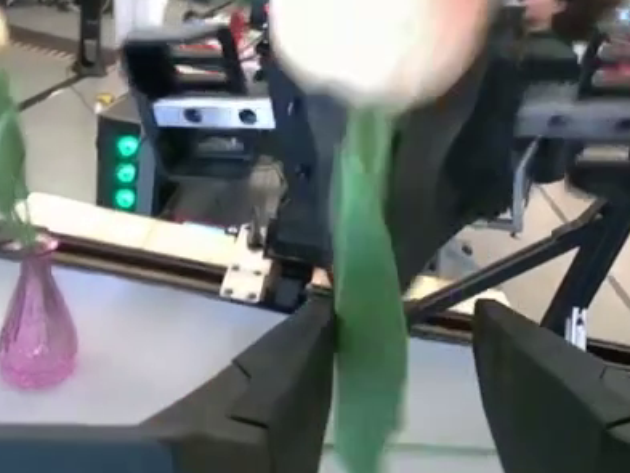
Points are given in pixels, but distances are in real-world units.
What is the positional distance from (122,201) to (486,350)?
88.94 inches

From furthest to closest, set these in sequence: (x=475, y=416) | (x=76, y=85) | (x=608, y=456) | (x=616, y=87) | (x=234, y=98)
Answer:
1. (x=76, y=85)
2. (x=475, y=416)
3. (x=234, y=98)
4. (x=616, y=87)
5. (x=608, y=456)

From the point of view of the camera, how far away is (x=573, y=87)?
156mm

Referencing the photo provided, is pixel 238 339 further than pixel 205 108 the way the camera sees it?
Yes

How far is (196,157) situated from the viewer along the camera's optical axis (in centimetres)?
20.9

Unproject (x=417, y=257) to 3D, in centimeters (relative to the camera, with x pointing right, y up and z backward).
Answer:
(2.8, -0.6, -13.9)

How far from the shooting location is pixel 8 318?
0.504 metres

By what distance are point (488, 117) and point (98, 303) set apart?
0.573 meters

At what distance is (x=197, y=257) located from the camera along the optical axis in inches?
29.07

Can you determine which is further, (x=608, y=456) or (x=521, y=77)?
(x=521, y=77)

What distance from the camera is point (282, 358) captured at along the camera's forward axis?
0.076 meters

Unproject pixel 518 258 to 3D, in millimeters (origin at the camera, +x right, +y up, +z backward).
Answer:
(251, -28, -618)

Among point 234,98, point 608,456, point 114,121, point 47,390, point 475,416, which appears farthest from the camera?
point 114,121

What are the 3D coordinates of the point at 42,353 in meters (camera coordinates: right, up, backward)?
(-0.253, -0.110, -0.508)

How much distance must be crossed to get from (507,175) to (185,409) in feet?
0.412

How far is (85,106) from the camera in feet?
11.422

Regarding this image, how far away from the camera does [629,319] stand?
8.275 ft

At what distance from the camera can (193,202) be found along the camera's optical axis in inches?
86.92

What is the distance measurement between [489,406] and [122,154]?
221.3 cm

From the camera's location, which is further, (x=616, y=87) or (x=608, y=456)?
(x=616, y=87)

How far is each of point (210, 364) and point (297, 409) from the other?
0.531 metres

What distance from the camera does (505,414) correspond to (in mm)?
85

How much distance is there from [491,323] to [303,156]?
94 millimetres
